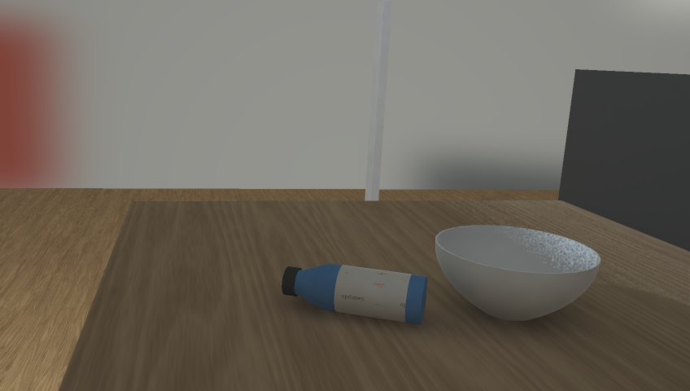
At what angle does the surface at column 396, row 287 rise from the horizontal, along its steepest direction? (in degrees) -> 46
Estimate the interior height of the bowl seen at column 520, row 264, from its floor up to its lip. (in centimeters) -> 7
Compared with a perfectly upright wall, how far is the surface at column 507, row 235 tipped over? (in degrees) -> 11
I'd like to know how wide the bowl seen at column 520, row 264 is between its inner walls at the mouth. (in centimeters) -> 16
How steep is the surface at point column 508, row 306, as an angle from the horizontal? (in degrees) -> 47
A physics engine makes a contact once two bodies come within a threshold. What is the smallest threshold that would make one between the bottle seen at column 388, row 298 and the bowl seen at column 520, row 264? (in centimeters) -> 2
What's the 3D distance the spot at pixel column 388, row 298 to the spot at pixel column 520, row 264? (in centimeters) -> 20
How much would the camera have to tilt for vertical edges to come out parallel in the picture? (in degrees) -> 12
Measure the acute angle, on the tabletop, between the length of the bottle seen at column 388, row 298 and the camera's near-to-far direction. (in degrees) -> 76
